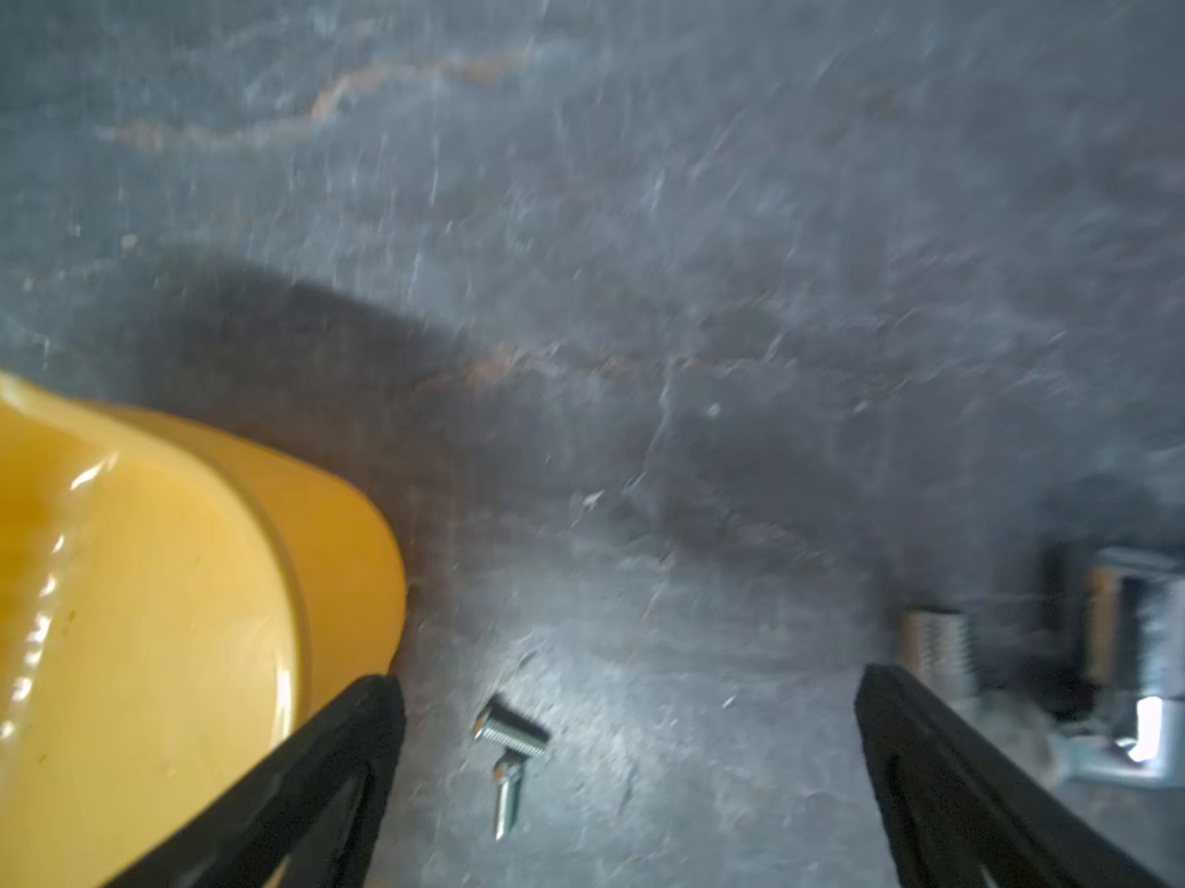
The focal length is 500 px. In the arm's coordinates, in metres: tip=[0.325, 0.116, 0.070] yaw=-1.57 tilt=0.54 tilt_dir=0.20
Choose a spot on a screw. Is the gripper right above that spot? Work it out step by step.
Screw: at (494, 729)
Going straight down, the gripper lands at: (656, 613)
Error right in the image ≈ -0.054 m
Error up in the image ≈ -0.037 m
Image right, in the arm's axes = (cos(yaw), sin(yaw)) = (cos(-1.57), sin(-1.57)) = (0.001, -1.000)
Image up, in the arm's axes = (-sin(yaw), cos(yaw)) = (1.000, 0.001)
Move = error right × image right + error up × image up = -0.054 × (0.001, -1.000) + (-0.037) × (1.000, 0.001) = (-0.037, 0.054) m
Target = tip + move = (0.325, 0.116) + (-0.037, 0.054) = (0.288, 0.170) m
Length of the move = √((-0.037)² + 0.054²) = 0.065 m
Lined up (within 0.02 m)? 0.065 ≥ 0.02, so no
